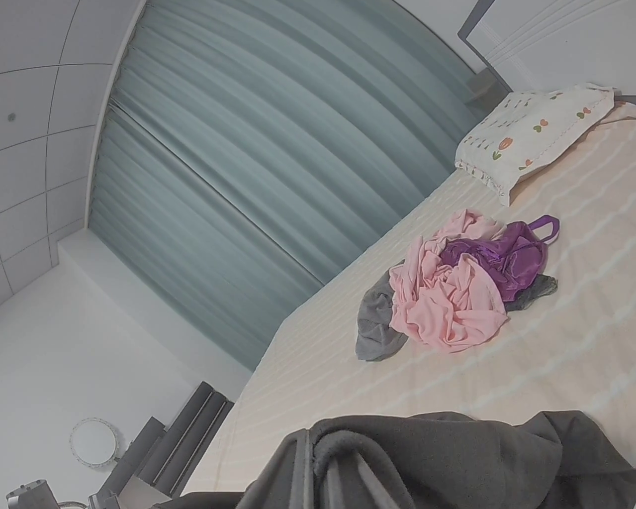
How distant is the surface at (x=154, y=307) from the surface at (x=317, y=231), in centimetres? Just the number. 211.6
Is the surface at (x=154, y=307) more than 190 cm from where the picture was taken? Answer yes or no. Yes.
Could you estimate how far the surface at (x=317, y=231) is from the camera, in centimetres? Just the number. 185.1
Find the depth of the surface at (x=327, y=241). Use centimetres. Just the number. 186.0
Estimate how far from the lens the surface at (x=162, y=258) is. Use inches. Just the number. 94.7
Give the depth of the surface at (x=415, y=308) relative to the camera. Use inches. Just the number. 19.4
